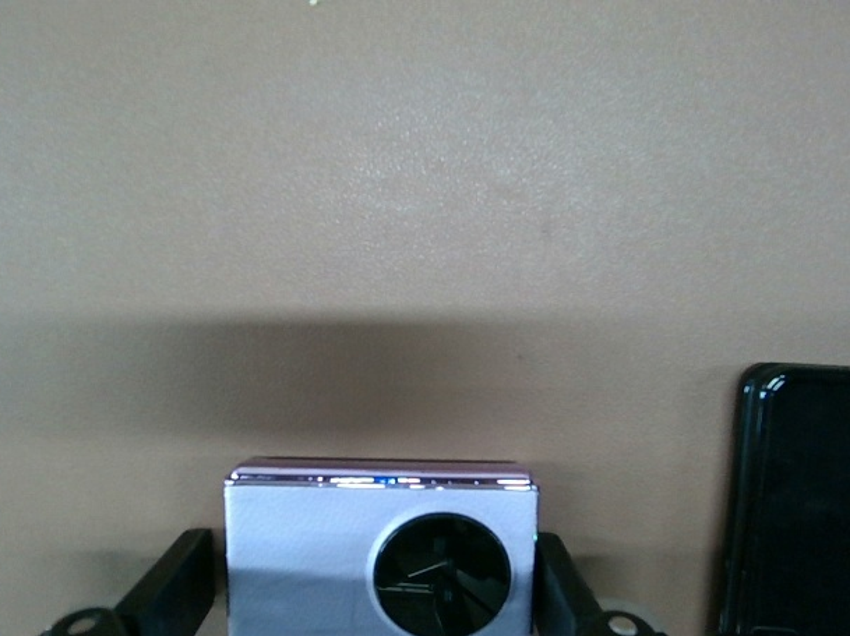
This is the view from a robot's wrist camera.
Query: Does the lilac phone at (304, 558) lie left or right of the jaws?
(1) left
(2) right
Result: 1
